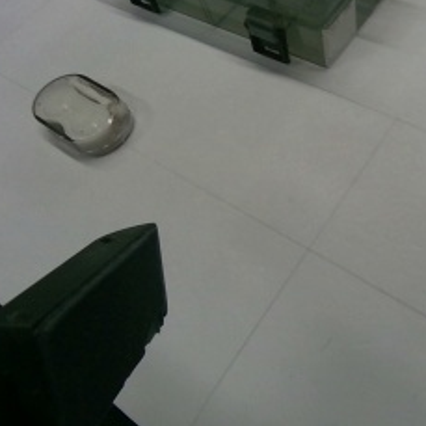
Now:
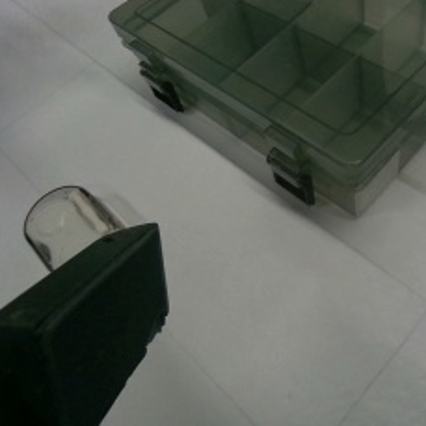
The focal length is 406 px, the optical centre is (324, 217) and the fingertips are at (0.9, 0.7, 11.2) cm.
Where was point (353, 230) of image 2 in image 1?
[326, 78]
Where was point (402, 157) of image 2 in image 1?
[358, 10]
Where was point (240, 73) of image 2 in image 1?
out of view
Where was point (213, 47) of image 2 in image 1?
out of view
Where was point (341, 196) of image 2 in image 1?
[311, 43]
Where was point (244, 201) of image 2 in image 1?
[228, 72]
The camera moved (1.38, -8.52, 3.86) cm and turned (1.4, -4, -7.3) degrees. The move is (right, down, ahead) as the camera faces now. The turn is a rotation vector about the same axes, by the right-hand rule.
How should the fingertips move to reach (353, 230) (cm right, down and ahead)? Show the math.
Match in image 1: (326, 78)
Lens distortion: small
Without the rotation = (326, 78) rotated by (-1.4, 4, 7.3) degrees = (371, 92)
Disparity in y = 92 - 230 = -138 px
Pixels from centre = 92 - 217 = -125 px
Depth = (focal length * move down - pixels from centre * move ahead) / disparity = (406 * (-8.52) - (-125) * 3.86) / (-138) = (-3459.12 - (-482.5)) / (-138) = -2976.62 / (-138) = 21.6 cm
Right of the camera = (x - centre x) * depth / focal length = (353 - 324) * 21.6 / 406 = 1.5 cm
Down from the camera = (y - centre y) * depth / focal length = (230 - 217) * 21.6 / 406 = 0.7 cm
Offset = (right, down, depth) - fingertips = (1.5, 0.7, 21.6) - (0.9, 0.7, 11.2) = (0.6, 0.0, 10.4) cm
Would the fingertips close on that exact spot? no
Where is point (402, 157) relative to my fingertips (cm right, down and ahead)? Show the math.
Match in image 1: (358, 10)
Lens distortion: small
Without the rotation = (358, 10) rotated by (-1.4, 4, 7.3) degrees = (412, 28)
Disparity in y = 28 - 157 = -129 px
Pixels from centre = 28 - 217 = -189 px
Depth = (focal length * move down - pixels from centre * move ahead) / disparity = (406 * (-8.52) - (-189) * 3.86) / (-129) = (-3459.12 - (-729.54)) / (-129) = -2729.58 / (-129) = 21.2 cm
Right of the camera = (x - centre x) * depth / focal length = (402 - 324) * 21.2 / 406 = 4.1 cm
Down from the camera = (y - centre y) * depth / focal length = (157 - 217) * 21.2 / 406 = -3.1 cm
Offset = (right, down, depth) - fingertips = (4.1, -3.1, 21.2) - (0.9, 0.7, 11.2) = (3.2, -3.8, 10.0) cm
Would the fingertips close on that exact spot? no
